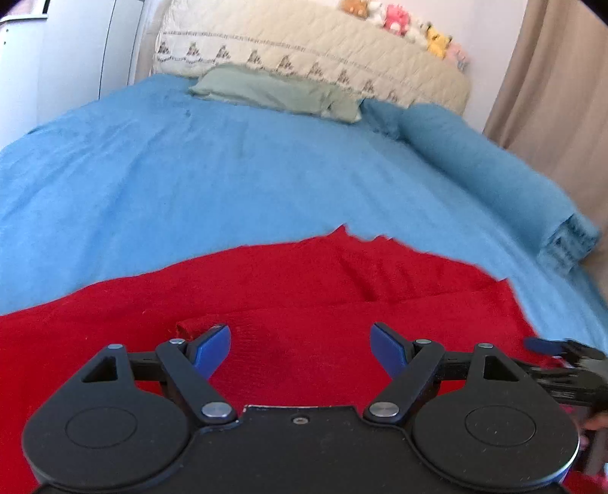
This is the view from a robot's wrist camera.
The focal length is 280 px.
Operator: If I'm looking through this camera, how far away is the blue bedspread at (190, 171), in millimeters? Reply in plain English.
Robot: Maybe 344 millimeters.
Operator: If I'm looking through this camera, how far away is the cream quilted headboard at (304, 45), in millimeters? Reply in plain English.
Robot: Maybe 1071 millimeters.
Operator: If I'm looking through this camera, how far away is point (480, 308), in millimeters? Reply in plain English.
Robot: Maybe 284 millimeters.
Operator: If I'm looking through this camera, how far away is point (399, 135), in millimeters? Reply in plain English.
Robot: Maybe 1045 millimeters.
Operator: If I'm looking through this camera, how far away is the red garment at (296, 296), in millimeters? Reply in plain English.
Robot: Maybe 224 millimeters.
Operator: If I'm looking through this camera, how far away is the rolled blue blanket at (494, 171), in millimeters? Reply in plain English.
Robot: Maybe 623 millimeters.
